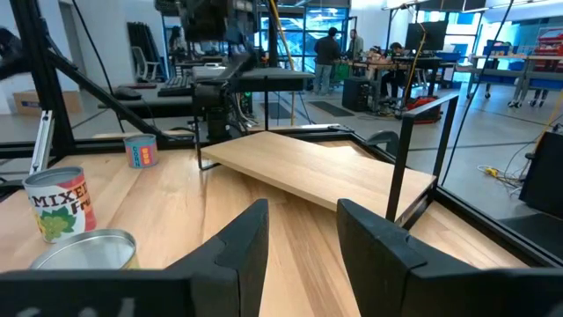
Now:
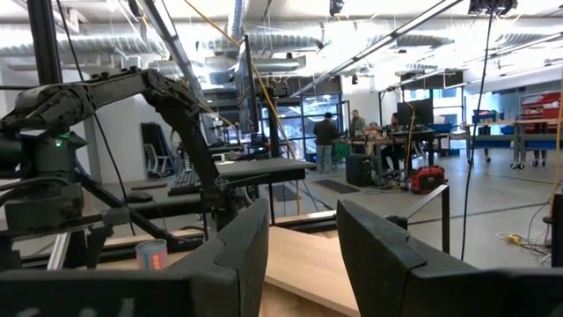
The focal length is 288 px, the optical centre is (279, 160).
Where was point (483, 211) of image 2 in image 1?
[469, 145]
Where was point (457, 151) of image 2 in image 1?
[459, 84]
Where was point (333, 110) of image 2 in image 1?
[338, 27]
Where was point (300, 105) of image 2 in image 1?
[303, 17]
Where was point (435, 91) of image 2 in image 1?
[451, 14]
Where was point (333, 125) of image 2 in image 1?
[336, 44]
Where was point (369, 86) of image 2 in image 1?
[381, 2]
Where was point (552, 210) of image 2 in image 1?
[537, 148]
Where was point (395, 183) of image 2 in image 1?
[390, 111]
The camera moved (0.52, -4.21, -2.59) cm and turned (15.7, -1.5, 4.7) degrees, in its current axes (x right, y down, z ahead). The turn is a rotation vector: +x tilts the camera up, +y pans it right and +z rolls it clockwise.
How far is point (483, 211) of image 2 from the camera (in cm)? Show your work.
Same point in image 1: (469, 145)
Lens distortion: small
Corrected for the turn = (469, 145) rotated by (-15.7, 1.5, -4.7) degrees = (485, 209)
Shift in x = 485 − 483 = 2 px, too small to triangulate
Depth ≈ 346.9 cm
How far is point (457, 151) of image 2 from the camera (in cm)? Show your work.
Same point in image 1: (459, 84)
Lens distortion: small
Corrected for the turn = (459, 84) rotated by (-15.7, 1.5, -4.7) degrees = (459, 150)
Shift in x = 459 − 457 = 2 px, too small to triangulate
Depth ≈ 577.8 cm
